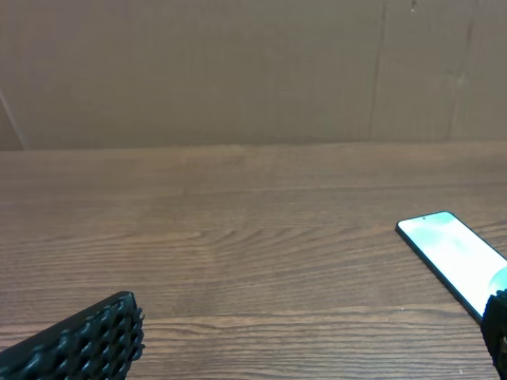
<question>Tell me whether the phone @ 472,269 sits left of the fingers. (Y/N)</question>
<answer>N</answer>
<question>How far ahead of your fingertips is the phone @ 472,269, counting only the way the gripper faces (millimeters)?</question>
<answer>196</answer>
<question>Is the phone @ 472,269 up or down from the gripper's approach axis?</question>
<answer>down</answer>
